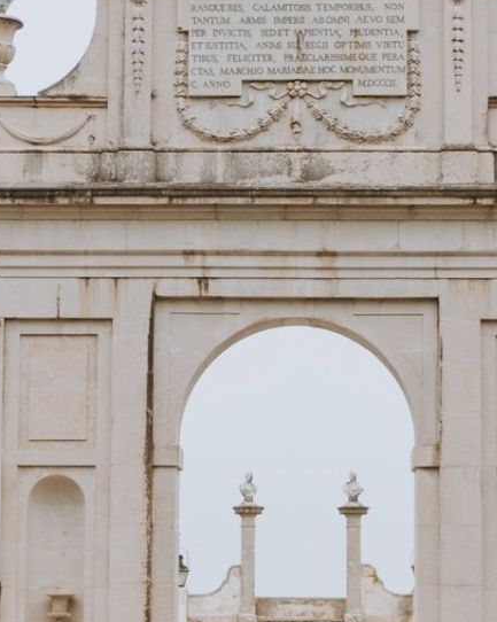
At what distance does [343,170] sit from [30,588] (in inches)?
256

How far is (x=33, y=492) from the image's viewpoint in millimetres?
25192

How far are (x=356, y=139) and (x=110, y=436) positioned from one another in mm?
4826

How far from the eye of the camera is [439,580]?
2462 centimetres

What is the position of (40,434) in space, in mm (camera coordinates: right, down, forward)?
(-2580, 1534, 25148)

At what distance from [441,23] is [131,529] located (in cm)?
749

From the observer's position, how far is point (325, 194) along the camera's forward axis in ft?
81.7

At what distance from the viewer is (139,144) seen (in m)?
25.4

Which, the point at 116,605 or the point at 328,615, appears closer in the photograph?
the point at 116,605

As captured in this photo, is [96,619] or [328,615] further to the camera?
[328,615]

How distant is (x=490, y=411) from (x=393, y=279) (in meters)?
2.05

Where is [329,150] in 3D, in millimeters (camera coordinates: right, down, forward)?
(1023, -2007, 25378)

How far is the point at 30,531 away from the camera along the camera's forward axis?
25.2 meters

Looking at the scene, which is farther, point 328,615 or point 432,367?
point 328,615

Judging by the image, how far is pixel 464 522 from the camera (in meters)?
24.7

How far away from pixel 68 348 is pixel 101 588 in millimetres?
3026

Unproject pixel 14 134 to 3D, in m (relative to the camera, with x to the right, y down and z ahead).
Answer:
(-2.95, -2.22, 25.67)

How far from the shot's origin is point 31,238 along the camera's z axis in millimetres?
25411

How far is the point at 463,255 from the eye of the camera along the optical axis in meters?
25.2

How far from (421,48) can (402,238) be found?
8.13 feet

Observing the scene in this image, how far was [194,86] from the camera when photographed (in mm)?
25577
